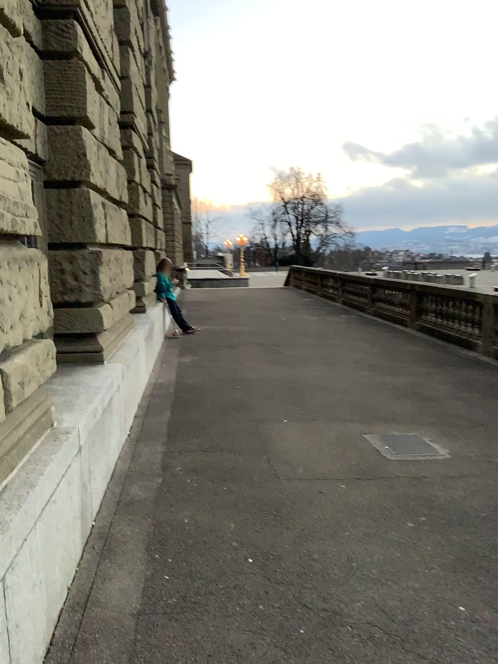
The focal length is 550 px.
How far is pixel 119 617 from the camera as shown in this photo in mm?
2588

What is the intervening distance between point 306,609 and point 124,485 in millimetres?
1778

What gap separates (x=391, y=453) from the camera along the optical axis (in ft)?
15.5

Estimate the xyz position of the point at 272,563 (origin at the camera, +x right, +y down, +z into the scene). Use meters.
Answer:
(0.14, 1.32, 3.06)

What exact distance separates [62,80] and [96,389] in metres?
2.59

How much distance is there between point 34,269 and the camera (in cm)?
270

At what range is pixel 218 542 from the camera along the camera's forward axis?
3.26 meters

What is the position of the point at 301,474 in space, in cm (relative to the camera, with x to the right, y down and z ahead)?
(41, 116, 426)

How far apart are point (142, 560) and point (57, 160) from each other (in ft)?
10.4

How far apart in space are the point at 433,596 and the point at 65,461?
196 centimetres

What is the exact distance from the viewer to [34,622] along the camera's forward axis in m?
2.18

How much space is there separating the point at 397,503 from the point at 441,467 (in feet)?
2.82

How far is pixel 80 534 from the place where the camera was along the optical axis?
2.91 metres

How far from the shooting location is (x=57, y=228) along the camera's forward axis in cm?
455

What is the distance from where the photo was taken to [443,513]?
369 cm

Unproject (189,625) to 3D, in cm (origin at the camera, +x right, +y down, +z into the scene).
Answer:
(-27, 139, 255)

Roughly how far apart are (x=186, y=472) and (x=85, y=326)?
1524 mm

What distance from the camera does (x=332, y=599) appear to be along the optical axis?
275 cm
